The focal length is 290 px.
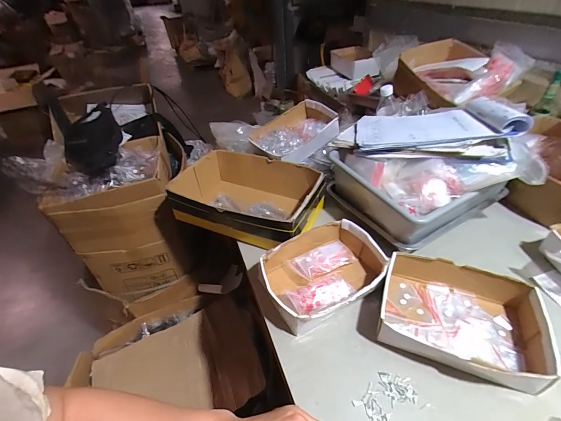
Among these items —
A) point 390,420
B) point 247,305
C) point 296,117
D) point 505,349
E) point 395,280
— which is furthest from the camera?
point 247,305

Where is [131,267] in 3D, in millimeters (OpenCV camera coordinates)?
(-479, 182, 938)

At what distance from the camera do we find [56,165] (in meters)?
0.938

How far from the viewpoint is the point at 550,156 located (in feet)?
2.547

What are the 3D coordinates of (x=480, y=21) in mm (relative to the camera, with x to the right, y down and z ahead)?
(776, -732, 1133)

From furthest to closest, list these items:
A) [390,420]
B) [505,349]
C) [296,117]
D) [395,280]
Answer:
[296,117], [395,280], [505,349], [390,420]

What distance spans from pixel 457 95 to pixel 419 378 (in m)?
0.817

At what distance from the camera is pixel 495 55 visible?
0.933m

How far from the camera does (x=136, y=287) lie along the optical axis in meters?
1.003

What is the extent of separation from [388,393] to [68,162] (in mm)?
1051

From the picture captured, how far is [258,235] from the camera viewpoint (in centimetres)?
65.5

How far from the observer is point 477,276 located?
54.7 centimetres

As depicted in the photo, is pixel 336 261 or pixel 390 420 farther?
pixel 336 261

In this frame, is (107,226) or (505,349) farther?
(107,226)

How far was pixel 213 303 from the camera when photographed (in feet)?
3.555

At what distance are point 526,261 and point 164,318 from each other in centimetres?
108.7

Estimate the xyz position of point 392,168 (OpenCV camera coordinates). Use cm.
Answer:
(25.0, -9.4, 65.0)

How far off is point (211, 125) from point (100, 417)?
0.774 meters

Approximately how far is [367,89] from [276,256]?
108.9 cm

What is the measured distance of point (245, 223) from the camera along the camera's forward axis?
2.105 feet

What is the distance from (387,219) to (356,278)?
0.151 metres

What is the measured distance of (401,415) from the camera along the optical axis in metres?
0.425
